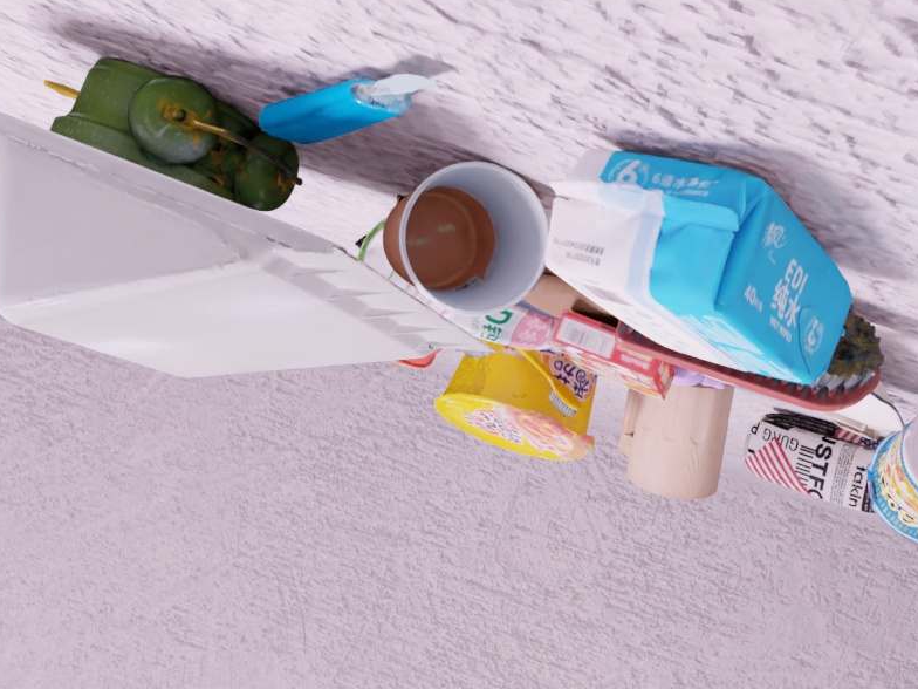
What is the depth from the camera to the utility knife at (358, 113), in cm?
50.1
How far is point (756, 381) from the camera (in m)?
0.56
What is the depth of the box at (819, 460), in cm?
108.6
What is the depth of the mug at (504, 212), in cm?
60.1
